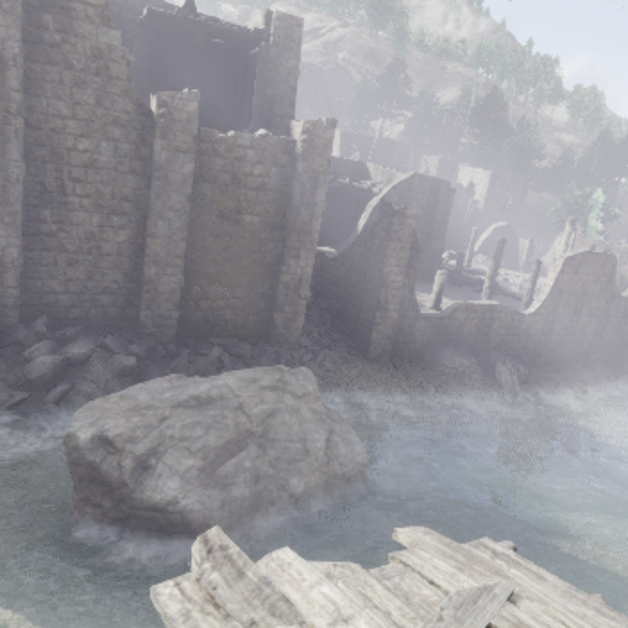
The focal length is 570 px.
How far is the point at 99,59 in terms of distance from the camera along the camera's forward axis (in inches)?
760

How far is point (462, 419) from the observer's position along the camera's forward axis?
24.3m

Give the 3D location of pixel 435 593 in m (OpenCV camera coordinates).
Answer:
(1.29, 2.94, 5.76)

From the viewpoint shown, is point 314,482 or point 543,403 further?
point 543,403

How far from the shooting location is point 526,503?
18964 millimetres

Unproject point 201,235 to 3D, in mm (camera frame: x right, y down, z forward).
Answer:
(-3984, -2835, 22012)

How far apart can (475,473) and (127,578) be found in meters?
12.5

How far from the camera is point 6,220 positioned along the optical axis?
1939 cm

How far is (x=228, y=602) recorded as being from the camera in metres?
5.29

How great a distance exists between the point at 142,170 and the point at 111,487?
1149cm

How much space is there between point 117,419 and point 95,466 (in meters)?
1.17

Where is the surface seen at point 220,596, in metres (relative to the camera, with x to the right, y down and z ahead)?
(-0.83, 2.63, 5.33)

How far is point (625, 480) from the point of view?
21.9 meters

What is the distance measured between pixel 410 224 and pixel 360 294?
4.40 metres

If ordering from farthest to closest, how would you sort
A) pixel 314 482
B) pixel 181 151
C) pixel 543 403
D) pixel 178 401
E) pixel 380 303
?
pixel 543 403, pixel 380 303, pixel 181 151, pixel 314 482, pixel 178 401

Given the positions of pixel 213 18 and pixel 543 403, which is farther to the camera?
pixel 543 403

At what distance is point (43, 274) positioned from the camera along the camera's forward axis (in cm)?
2062

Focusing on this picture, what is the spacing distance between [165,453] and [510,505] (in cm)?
1175

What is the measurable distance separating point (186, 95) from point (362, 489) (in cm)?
1412

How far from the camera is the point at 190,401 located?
15.2 m

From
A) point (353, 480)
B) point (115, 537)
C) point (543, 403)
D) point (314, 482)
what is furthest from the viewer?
point (543, 403)

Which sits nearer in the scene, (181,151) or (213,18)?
(181,151)

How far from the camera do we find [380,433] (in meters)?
21.8
